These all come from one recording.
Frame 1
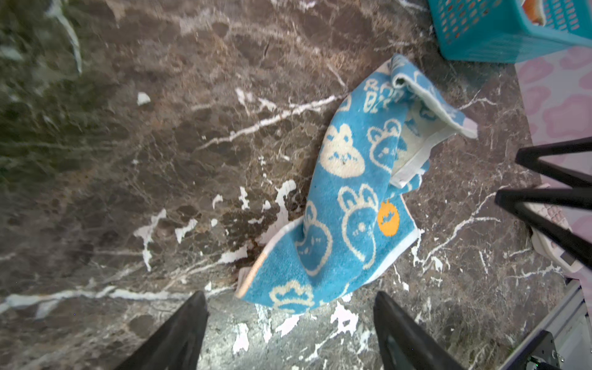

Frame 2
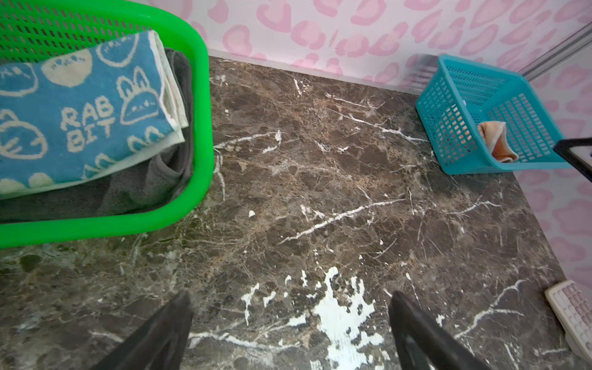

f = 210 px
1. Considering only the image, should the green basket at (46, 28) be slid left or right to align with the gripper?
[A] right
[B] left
A
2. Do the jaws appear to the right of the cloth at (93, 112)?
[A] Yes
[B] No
A
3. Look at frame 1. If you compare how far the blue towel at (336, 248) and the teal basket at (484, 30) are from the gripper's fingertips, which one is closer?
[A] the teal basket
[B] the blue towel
B
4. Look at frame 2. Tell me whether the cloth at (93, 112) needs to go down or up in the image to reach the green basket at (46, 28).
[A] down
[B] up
B
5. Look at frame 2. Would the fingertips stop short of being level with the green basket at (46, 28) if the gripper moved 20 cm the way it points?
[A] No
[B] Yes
B
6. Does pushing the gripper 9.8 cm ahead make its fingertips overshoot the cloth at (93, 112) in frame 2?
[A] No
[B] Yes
A
